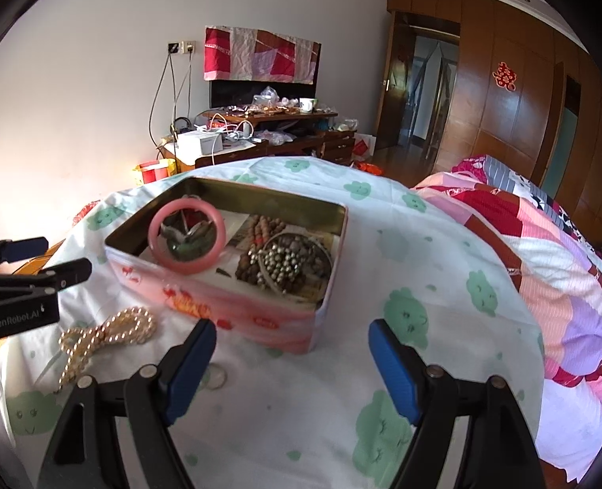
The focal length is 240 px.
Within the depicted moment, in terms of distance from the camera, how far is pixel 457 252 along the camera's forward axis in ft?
0.877

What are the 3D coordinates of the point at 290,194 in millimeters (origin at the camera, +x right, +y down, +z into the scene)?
(-10, -53, 253)

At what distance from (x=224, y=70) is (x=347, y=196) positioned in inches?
49.24

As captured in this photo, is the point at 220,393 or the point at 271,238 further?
the point at 271,238

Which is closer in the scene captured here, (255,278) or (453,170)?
(255,278)

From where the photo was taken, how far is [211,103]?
1182mm

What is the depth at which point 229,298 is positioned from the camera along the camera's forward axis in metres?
0.141

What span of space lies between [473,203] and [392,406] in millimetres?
687

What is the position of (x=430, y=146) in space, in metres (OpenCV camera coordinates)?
(2.393, -1.825, 3.735)

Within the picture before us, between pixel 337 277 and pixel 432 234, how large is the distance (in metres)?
0.169

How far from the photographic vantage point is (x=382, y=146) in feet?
10.154

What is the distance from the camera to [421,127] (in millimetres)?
4014

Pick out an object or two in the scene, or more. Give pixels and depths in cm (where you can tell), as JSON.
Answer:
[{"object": "patchwork quilt", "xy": [535, 242]}, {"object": "pink bangle", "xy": [187, 236]}, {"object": "pearl necklace", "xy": [108, 333]}, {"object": "open pink tin box", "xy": [234, 305], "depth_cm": 14.3}, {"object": "small ring", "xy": [216, 376]}, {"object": "cloth", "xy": [337, 424], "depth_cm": 11.9}]

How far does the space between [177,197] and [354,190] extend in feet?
0.845

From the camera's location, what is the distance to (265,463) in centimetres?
9.5

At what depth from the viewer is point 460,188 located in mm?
658

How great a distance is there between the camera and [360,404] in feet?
0.425

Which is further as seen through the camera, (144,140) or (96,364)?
(144,140)
